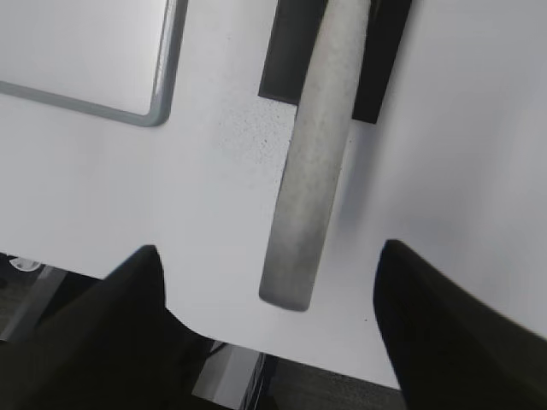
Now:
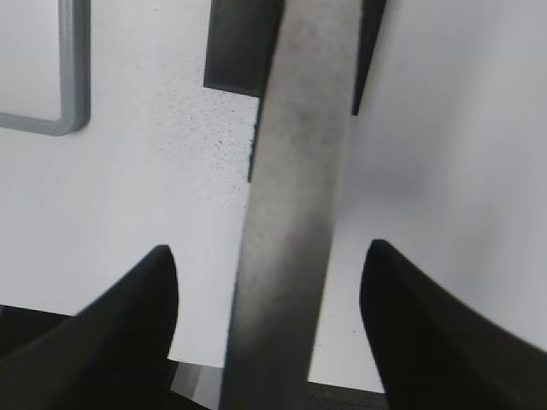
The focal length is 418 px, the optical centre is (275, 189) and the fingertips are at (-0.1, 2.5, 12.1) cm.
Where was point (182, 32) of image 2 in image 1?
[246, 55]
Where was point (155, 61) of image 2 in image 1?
[223, 75]
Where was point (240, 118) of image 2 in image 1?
[283, 122]
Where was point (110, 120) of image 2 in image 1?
[184, 118]
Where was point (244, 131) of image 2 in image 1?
[284, 133]
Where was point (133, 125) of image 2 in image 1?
[201, 123]
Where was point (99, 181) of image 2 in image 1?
[168, 167]
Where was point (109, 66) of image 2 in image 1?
[190, 77]
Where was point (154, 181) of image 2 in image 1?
[210, 170]
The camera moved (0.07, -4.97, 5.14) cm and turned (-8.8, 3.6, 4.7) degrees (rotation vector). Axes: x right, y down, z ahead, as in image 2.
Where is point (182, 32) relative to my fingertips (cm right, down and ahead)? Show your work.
Same point in image 1: (246, 55)
Lens distortion: small
Corrected for the turn = (246, 55) rotated by (8.8, -3.6, -4.7) degrees = (202, -17)
Shift in y = -17 - 32 = -49 px
Pixels from centre = -17 - 189 = -206 px
Depth = (focal length * move down - pixels from centre * move ahead) / shift = (418 * (-4.97) - (-206) * 5.14) / (-49) = (-2077.46 - (-1058.84)) / (-49) = -1018.62 / (-49) = 20.8 cm
Right of the camera = (x - centre x) * depth / focal length = (182 - 275) * 20.8 / 418 = -4.6 cm
Down from the camera = (y - centre y) * depth / focal length = (32 - 189) * 20.8 / 418 = -7.8 cm
From the fingertips = (right, down, depth) - fingertips = (-4.6, -7.8, 20.8) - (-0.1, 2.5, 12.1) = (-4.5, -10.3, 8.7) cm
If I closed now, would that point be between the fingertips? no
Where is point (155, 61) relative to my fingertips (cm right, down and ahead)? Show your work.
Same point in image 1: (223, 75)
Lens distortion: small
Corrected for the turn = (223, 75) rotated by (8.8, -3.6, -4.7) degrees = (180, 7)
Shift in y = 7 - 61 = -54 px
Pixels from centre = 7 - 189 = -182 px
Depth = (focal length * move down - pixels from centre * move ahead) / shift = (418 * (-4.97) - (-182) * 5.14) / (-54) = (-2077.46 - (-935.48)) / (-54) = -1141.98 / (-54) = 21.1 cm
Right of the camera = (x - centre x) * depth / focal length = (155 - 275) * 21.1 / 418 = -6.1 cm
Down from the camera = (y - centre y) * depth / focal length = (61 - 189) * 21.1 / 418 = -6.5 cm
From the fingertips = (right, down, depth) - fingertips = (-6.1, -6.5, 21.1) - (-0.1, 2.5, 12.1) = (-6.0, -9.0, 9.0) cm
If I closed now, would that point be between the fingertips? no
